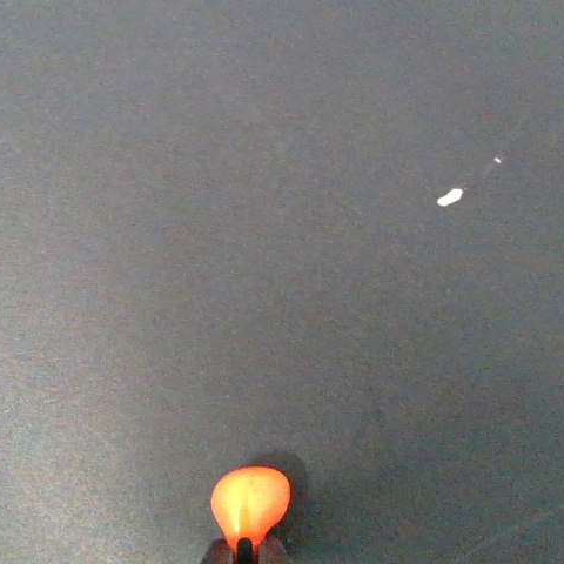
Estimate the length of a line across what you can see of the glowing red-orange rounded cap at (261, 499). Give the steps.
Physical size: about 1.7 cm
Opposite edges: (219, 522), (289, 485)
Size in pixels = sqrt((289 - 219)^2 + (522 - 485)^2) = 79 px
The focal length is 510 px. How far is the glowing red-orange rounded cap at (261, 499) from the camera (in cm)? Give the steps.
Depth = focal length * physical size / size in pixels = 510 * 1.7 / 79 = 11.0 cm
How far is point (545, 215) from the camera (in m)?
0.12
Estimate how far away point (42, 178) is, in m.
0.13
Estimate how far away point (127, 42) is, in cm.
13.8
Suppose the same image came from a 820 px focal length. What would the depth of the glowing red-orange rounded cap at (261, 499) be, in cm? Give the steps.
Depth = focal length * physical size / size in pixels = 820 * 1.7 / 79 = 17.6 cm
